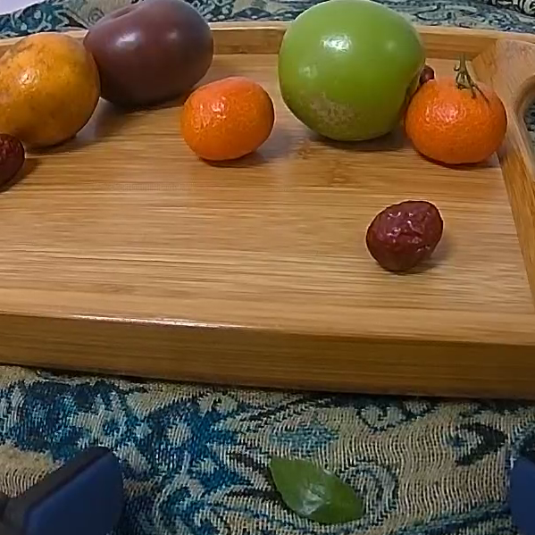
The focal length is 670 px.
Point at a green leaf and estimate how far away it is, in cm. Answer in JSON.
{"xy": [323, 498], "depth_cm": 15.5}
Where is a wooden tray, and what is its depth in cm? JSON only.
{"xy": [129, 256], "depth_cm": 21.4}
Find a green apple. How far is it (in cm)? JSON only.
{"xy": [348, 67], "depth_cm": 23.7}
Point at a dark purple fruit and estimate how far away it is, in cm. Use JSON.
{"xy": [149, 51], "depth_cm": 28.6}
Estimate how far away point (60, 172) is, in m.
0.260
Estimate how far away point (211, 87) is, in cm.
24.8
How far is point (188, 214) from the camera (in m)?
0.232
